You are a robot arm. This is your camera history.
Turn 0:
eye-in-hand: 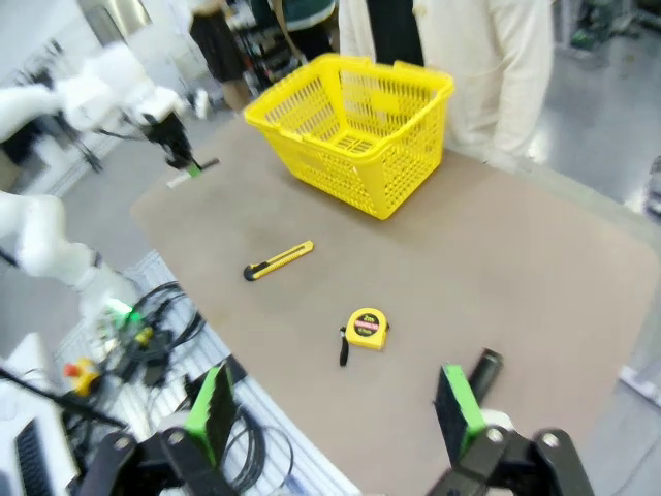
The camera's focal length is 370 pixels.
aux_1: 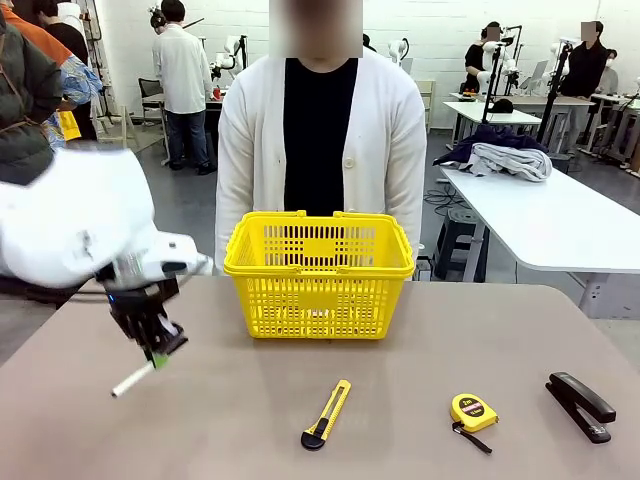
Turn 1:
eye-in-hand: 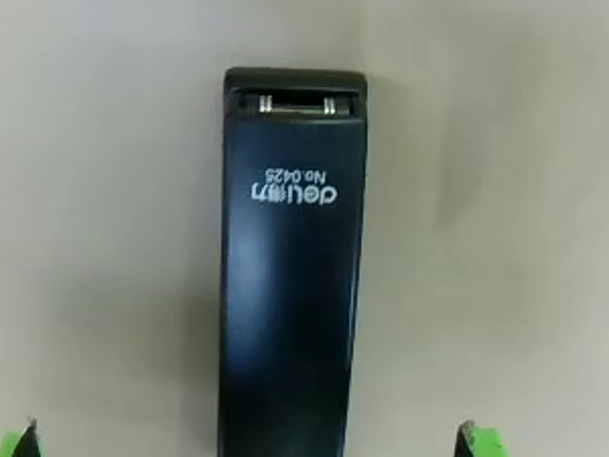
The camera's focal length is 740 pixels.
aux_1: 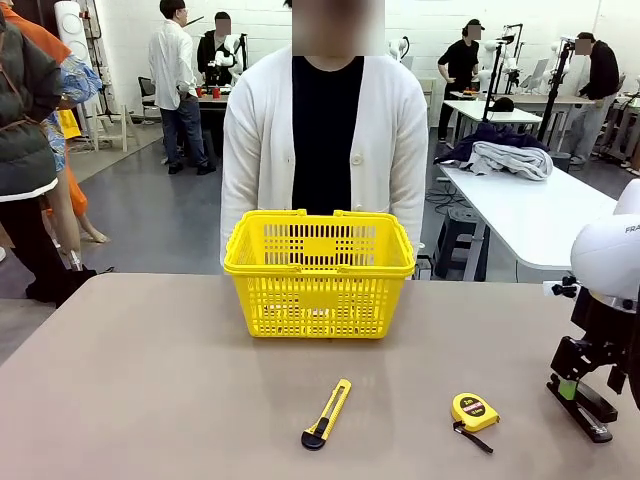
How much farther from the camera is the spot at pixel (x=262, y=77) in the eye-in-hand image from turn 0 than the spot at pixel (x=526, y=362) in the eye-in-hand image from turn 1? 283.2 cm
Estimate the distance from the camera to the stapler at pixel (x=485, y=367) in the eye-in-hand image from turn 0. 43.9 cm
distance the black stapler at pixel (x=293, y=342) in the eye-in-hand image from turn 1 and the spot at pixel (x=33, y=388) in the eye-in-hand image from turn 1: 10.1 cm
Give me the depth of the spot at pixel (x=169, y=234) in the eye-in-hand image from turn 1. 18.5 cm
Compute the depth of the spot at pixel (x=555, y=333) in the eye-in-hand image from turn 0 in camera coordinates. 46.9 cm
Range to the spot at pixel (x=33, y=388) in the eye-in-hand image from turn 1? 20.6 cm
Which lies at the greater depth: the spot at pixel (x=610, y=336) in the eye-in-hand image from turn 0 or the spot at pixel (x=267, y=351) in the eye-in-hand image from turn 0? the spot at pixel (x=267, y=351) in the eye-in-hand image from turn 0
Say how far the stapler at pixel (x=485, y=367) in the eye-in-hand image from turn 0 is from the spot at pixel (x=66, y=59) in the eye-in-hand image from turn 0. 469.4 cm
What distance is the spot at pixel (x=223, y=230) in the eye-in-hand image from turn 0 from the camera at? 80.6 cm
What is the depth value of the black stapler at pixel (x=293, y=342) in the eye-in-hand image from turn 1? 14.7 cm
